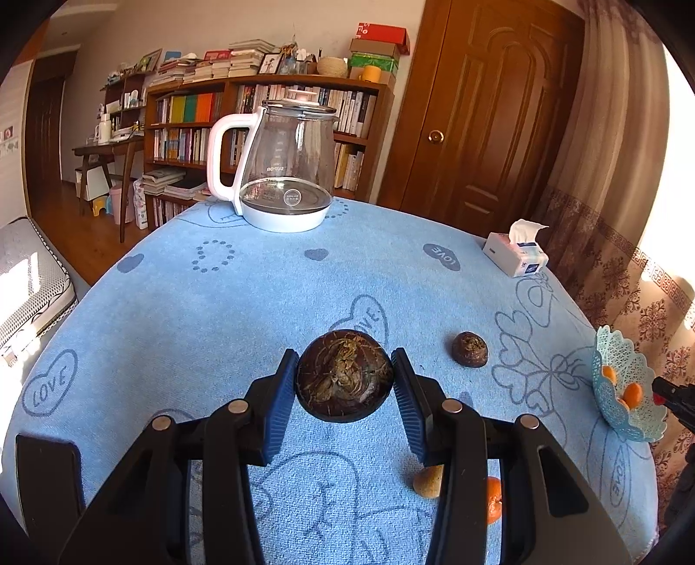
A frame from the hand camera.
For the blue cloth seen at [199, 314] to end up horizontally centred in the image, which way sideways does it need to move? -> Right.
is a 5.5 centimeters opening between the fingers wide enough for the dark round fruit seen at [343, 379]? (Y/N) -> Y.
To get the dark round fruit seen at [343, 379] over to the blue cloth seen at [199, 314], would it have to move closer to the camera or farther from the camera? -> Farther.
